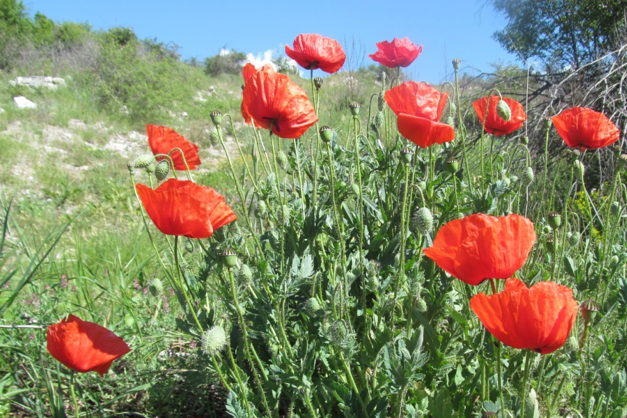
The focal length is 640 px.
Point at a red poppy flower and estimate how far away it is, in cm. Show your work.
Location: (482, 247)
Edge pixels: (426, 254), (534, 238)
Size in pixels = √((534 − 426)² + (254 − 238)²) = 109 px
Physical size ≈ 8.0 cm
Depth = focal length × physical size ÷ size in pixels = 640 × 8.0 ÷ 109 = 47.0 cm
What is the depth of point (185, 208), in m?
0.49
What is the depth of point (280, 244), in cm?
56.6
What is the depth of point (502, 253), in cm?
46.1
